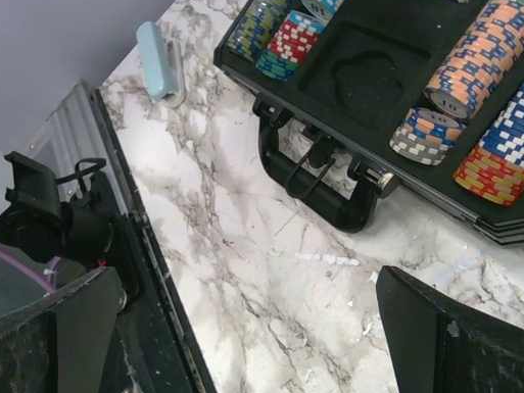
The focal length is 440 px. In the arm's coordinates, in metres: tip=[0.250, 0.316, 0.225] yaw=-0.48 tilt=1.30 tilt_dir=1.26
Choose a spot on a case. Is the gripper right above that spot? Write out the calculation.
Case: at (396, 27)
Spot straight below the gripper: (416, 337)
Error right in the picture ≈ 0.032 m, after correcting for the viewing angle (in raw pixels, the point is left of the landing spot)
Error up in the picture ≈ 0.220 m
Picture right, in the arm's axes = (cos(yaw), sin(yaw)) = (cos(-0.48), sin(-0.48)) = (0.887, -0.462)
Picture up, in the arm's axes = (-sin(yaw), cos(yaw)) = (0.462, 0.887)
Move = error right × picture right + error up × picture up = 0.032 × (0.887, -0.462) + 0.220 × (0.462, 0.887) = (0.130, 0.180) m
Goal = tip + move = (0.250, 0.316) + (0.130, 0.180) = (0.380, 0.496) m
Distance to move = √(0.130² + 0.180²) = 0.222 m
Lined up (within 0.02 m)? 0.222 ≥ 0.02, so no
